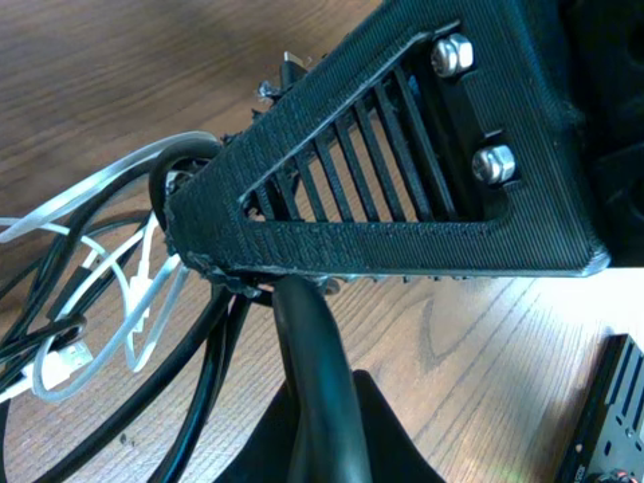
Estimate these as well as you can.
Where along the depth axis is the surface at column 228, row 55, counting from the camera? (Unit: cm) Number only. 35
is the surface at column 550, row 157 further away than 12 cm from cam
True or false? False.
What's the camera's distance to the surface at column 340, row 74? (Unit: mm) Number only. 80
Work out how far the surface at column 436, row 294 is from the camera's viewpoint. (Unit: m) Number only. 0.39
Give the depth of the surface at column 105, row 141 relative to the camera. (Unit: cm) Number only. 29
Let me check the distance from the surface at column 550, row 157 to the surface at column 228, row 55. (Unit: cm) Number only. 33
